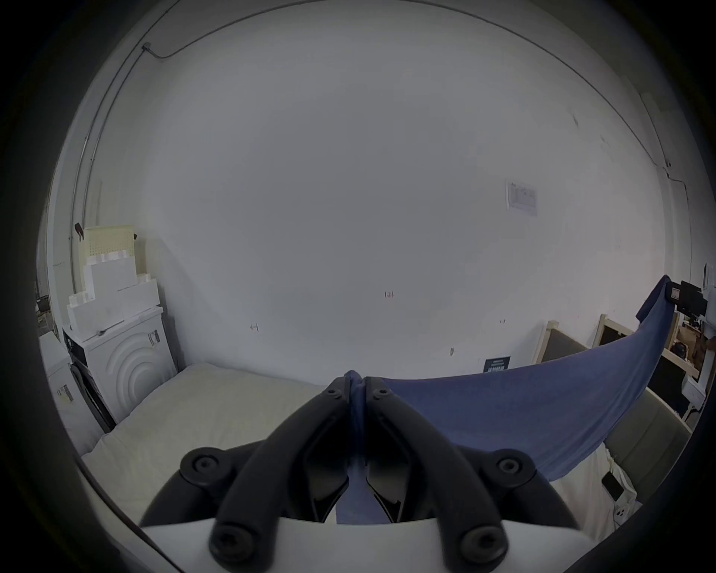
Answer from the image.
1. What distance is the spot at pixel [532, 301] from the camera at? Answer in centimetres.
Maybe 89 centimetres.
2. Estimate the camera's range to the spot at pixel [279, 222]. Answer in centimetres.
85 centimetres or so.
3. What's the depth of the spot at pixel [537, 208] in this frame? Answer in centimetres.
Its depth is about 78 centimetres.
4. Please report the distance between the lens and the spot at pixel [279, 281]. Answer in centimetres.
90 centimetres from the camera.
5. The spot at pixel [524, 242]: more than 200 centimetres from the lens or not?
No
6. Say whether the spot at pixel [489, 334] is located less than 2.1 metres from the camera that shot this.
Yes
